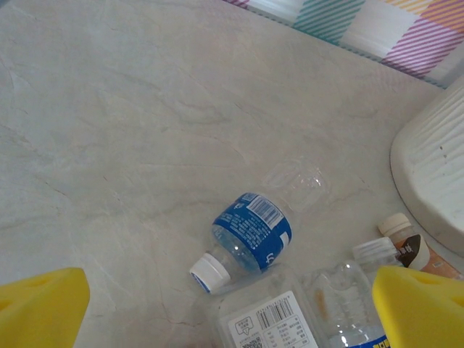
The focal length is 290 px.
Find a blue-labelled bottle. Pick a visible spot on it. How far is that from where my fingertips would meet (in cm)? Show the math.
Where the fingertips would meet: pixel (230, 282), depth ≈ 9.3 cm
Blue-labelled bottle: pixel (254, 230), depth ≈ 23.8 cm
Forward = object depth - fingertip depth = 23.8 - 9.3 = 14.5 cm
Right of the fingertips ≈ 2.1 cm
Down from the fingertips ≈ 1.1 cm
Total distance = sqrt(forward^2 + right^2 + down^2) = sqrt(14.5^2 + 2.1^2 + 1.1^2) = 14.7 cm
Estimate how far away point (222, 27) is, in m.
0.44
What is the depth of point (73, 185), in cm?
28.3
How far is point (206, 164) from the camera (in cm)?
32.8
